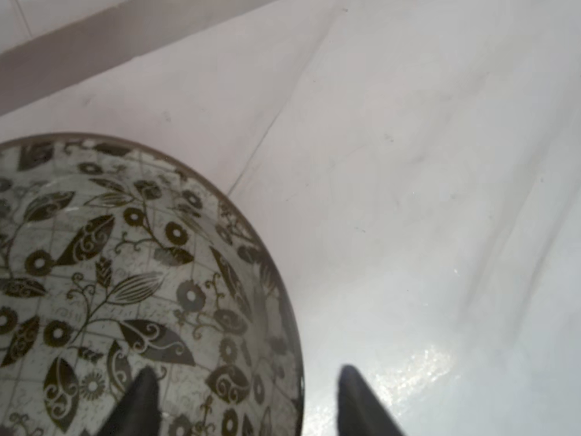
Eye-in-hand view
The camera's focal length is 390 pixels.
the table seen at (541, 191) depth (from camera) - 18cm
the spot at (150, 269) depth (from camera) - 14cm
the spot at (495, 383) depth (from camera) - 18cm
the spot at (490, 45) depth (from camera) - 18cm
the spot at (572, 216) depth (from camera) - 18cm
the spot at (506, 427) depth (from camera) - 18cm
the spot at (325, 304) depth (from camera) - 17cm
